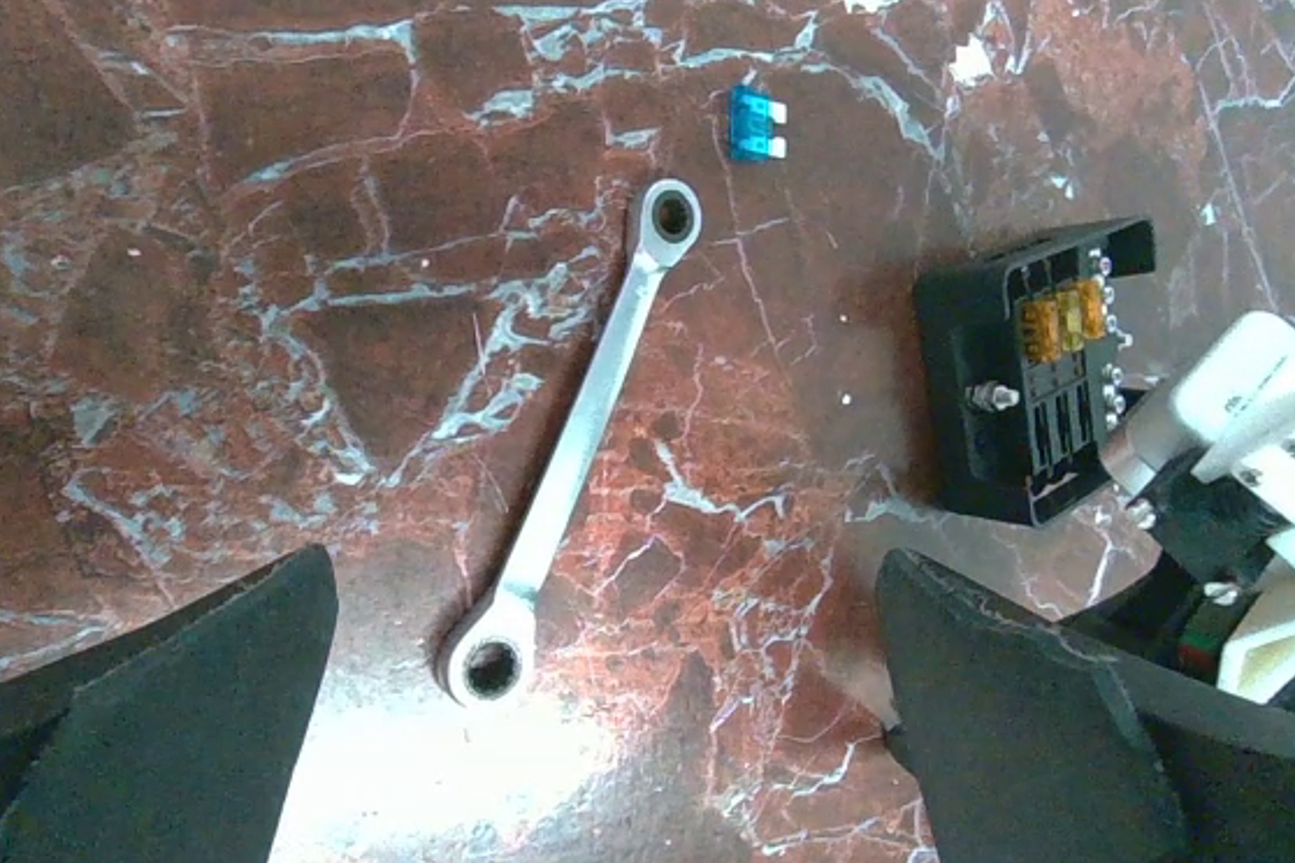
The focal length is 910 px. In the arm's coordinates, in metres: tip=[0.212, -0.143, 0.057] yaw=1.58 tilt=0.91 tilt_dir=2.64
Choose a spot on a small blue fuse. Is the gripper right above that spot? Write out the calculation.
Small blue fuse: pixel (757, 112)
Spot straight below the gripper: (424, 500)
Gap right in the picture ≈ 0.096 m
Gap up in the picture ≈ 0.096 m
Picture right, in the arm's axes = (cos(yaw), sin(yaw)) = (cos(1.58), sin(1.58)) = (-0.009, 1.000)
Picture up, in the arm's axes = (-sin(yaw), cos(yaw)) = (-1.000, -0.009)
Move = gap right * picture right + gap up * picture up = 0.096 * (-0.009, 1.000) + 0.096 * (-1.000, -0.009) = (-0.097, 0.095) m
New position = tip + move = (0.212, -0.143) + (-0.097, 0.095) = (0.115, -0.048) m
Length of the move = sqrt((-0.097)^2 + 0.095^2) = 0.136 m
Lined up (within 0.02 m)? 0.136 >= 0.02, so no
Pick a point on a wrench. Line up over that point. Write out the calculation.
Wrench: pixel (483, 662)
Spot straight below the gripper: (424, 500)
Gap right in the picture ≈ 0.012 m
Gap up in the picture ≈ -0.039 m
Picture right, in the arm's axes = (cos(yaw), sin(yaw)) = (cos(1.58), sin(1.58)) = (-0.009, 1.000)
Picture up, in the arm's axes = (-sin(yaw), cos(yaw)) = (-1.000, -0.009)
Move = gap right * picture right + gap up * picture up = 0.012 * (-0.009, 1.000) + (-0.039) * (-1.000, -0.009) = (0.039, 0.012) m
New position = tip + move = (0.212, -0.143) + (0.039, 0.012) = (0.251, -0.131) m
Length of the move = sqrt(0.039^2 + 0.012^2) = 0.041 m
Lined up before moving (within 0.02 m)? 0.041 >= 0.02, so no
